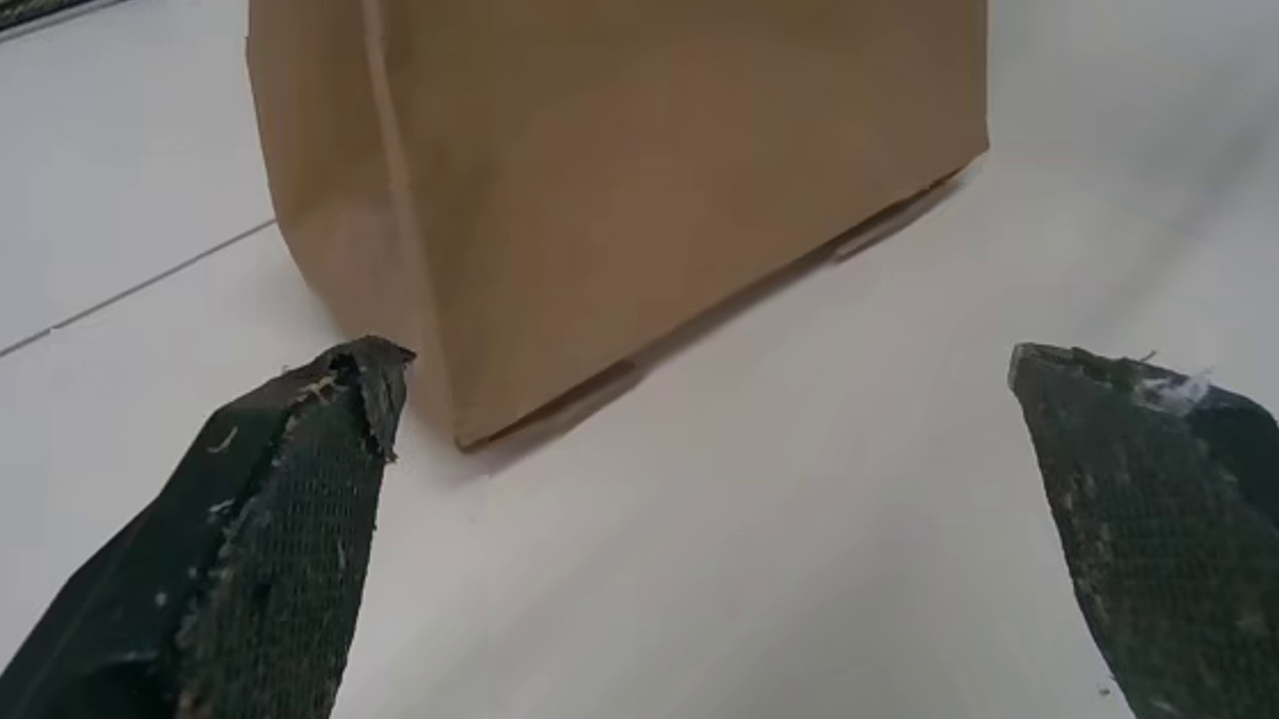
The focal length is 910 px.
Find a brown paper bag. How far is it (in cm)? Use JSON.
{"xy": [581, 76], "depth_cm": 20.4}
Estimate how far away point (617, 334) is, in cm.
23.4
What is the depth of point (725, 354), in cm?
26.4
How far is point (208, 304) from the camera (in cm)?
28.5
